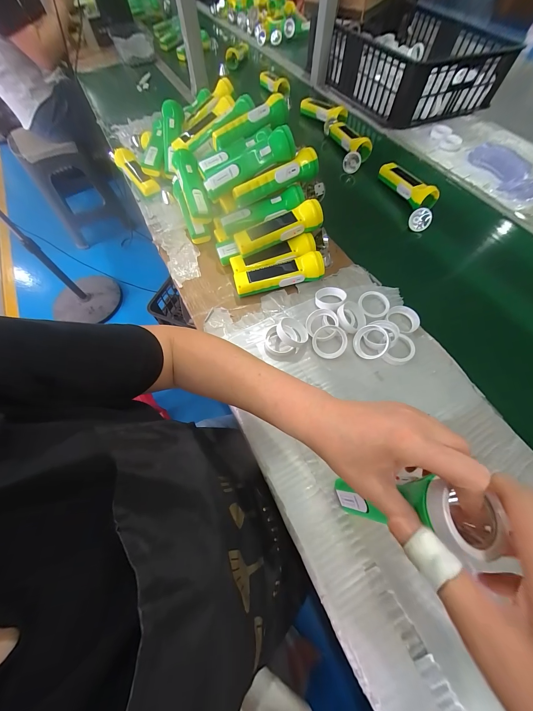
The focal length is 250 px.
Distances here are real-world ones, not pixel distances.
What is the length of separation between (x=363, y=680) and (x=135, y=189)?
0.903 m

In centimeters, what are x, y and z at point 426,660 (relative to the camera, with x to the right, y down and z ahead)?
(16.2, 30.8, 25.0)

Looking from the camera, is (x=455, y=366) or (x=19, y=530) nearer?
(x=19, y=530)

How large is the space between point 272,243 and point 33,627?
0.499m

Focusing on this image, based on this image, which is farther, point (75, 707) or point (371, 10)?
point (371, 10)

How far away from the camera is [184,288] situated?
0.482 meters

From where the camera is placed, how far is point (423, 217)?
54.2 centimetres

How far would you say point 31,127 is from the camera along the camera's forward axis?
3.997ft

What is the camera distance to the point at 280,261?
1.522 ft

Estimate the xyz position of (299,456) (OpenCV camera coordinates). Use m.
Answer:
(0.045, 0.137, 0.338)

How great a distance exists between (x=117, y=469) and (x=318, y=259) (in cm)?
43.1

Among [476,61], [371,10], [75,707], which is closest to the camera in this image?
[75,707]

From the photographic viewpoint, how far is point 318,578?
283 millimetres

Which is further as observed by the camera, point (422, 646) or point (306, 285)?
point (306, 285)

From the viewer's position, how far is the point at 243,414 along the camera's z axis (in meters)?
0.370

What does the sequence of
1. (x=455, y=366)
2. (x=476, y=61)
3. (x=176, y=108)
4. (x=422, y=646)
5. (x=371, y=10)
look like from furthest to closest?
1. (x=371, y=10)
2. (x=476, y=61)
3. (x=176, y=108)
4. (x=455, y=366)
5. (x=422, y=646)

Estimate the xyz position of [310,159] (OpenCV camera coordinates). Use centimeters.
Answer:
(7.9, -34.8, 44.1)

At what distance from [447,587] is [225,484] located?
24.4 cm

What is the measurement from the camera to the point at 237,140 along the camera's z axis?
0.487 meters

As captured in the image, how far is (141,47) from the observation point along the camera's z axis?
98.1 cm

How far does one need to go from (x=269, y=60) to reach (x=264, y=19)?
0.591 feet

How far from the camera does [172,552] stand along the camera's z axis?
154 millimetres

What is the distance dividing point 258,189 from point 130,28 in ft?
4.130
